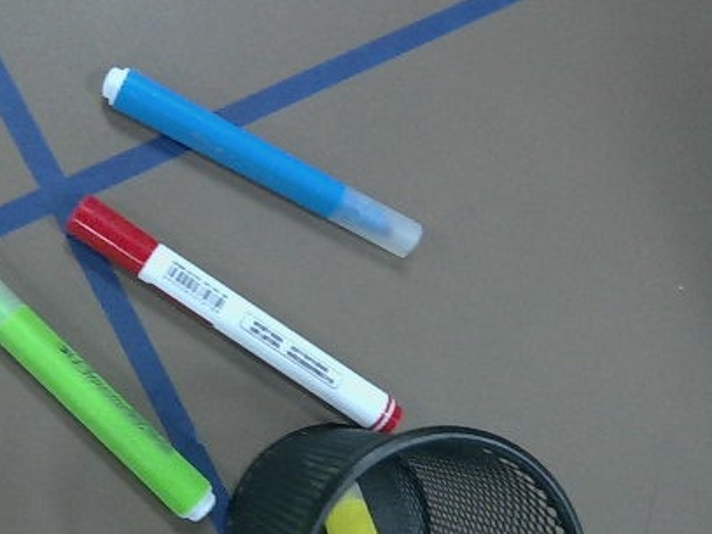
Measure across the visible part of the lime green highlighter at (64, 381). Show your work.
Real size ≈ 1.5 cm
Opposite edges: (53, 394), (84, 361)
Size in pixels = sqrt((84 - 53)^2 + (394 - 361)^2) = 45 px
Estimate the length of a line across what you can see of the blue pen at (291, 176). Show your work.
Real size ≈ 13.2 cm
Opposite edges: (105, 78), (416, 242)
Size in pixels = sqrt((416 - 105)^2 + (242 - 78)^2) = 352 px
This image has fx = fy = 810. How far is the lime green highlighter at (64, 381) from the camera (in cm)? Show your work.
Distance = focal length * real size / size in pixels = 810 * 1.5 / 45 = 27.0 cm
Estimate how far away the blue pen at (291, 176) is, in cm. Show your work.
Distance = focal length * real size / size in pixels = 810 * 13.2 / 352 = 30.4 cm
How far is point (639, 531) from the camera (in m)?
0.347
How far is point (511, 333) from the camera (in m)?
0.339
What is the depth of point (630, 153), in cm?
36.4
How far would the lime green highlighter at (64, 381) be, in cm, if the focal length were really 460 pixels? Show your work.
Distance = focal length * real size / size in pixels = 460 * 1.5 / 45 = 15.3 cm
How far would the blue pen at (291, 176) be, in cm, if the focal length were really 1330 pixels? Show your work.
Distance = focal length * real size / size in pixels = 1330 * 13.2 / 352 = 49.9 cm
